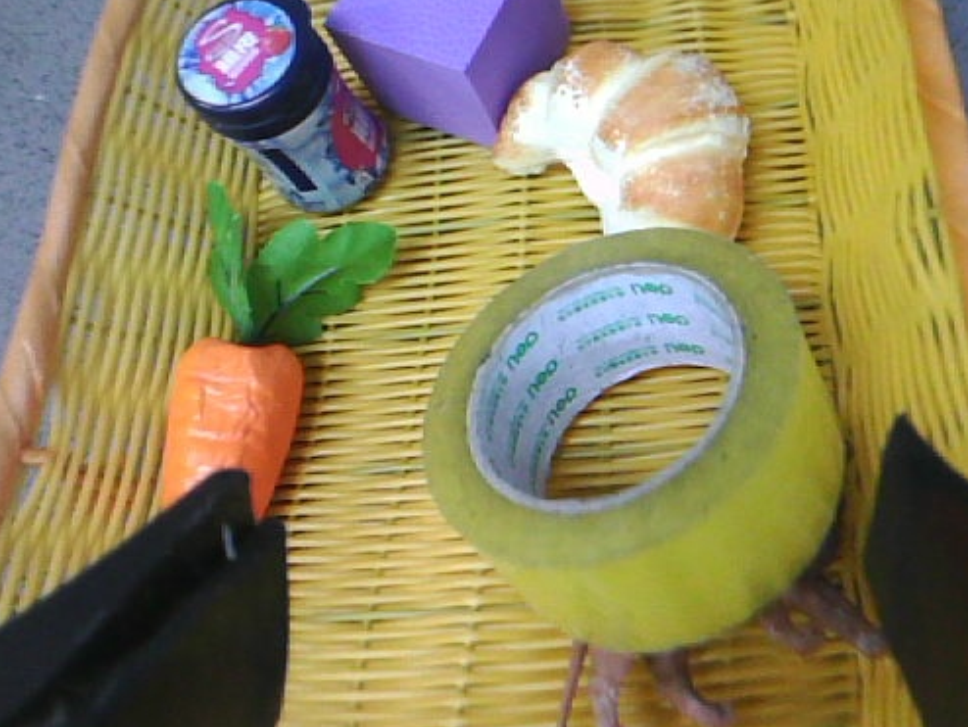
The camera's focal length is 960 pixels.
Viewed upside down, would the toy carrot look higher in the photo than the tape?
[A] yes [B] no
B
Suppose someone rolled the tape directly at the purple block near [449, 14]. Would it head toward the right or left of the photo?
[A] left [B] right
A
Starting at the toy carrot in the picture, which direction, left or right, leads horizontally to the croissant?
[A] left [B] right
B
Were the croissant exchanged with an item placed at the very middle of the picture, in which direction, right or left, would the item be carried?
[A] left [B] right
B
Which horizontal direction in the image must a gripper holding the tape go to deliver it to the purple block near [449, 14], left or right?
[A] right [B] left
B
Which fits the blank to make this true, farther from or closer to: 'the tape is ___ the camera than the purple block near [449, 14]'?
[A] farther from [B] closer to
B
